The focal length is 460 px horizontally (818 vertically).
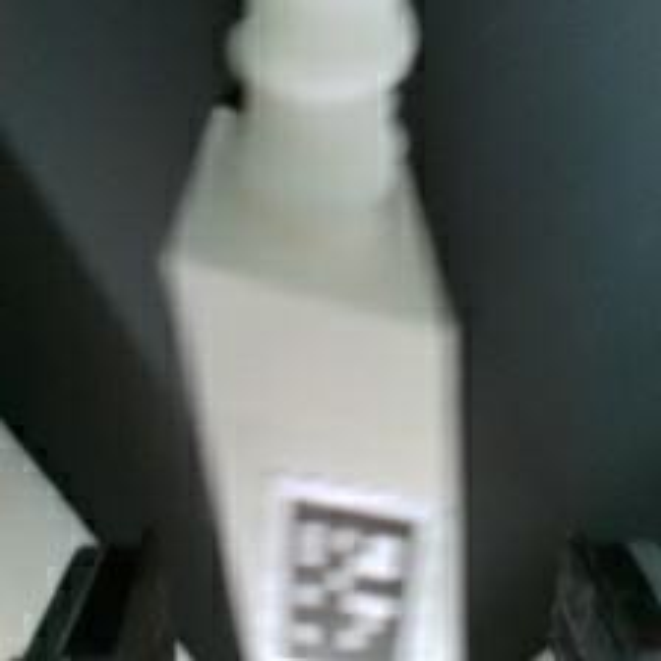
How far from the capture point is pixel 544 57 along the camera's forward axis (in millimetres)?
85

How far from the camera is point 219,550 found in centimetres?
12.3

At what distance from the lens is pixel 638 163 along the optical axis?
0.091 meters

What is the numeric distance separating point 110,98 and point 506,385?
8.9cm

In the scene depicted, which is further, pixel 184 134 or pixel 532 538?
pixel 532 538

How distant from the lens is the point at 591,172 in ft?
0.301

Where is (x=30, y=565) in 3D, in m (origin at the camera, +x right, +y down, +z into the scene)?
(-0.073, 0.032, 0.112)

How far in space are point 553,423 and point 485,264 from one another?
0.101 ft

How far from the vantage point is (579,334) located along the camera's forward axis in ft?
0.337

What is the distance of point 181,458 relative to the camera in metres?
0.114

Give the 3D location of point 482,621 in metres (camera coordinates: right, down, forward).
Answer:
(0.041, 0.046, 0.130)

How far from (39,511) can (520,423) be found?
0.116m

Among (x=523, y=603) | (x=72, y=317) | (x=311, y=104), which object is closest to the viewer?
(x=311, y=104)

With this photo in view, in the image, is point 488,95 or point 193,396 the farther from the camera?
point 193,396

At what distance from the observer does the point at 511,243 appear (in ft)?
0.316

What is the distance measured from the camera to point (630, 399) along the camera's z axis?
4.24 inches

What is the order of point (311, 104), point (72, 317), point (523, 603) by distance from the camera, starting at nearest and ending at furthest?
1. point (311, 104)
2. point (72, 317)
3. point (523, 603)

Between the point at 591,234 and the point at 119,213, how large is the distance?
0.096 metres

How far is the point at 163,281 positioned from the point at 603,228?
0.092 m

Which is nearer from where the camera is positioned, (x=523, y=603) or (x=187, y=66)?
(x=187, y=66)

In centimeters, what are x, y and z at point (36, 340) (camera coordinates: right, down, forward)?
(-6.7, 0.2, 10.5)

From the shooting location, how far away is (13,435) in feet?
0.368

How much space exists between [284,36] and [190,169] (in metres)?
0.027
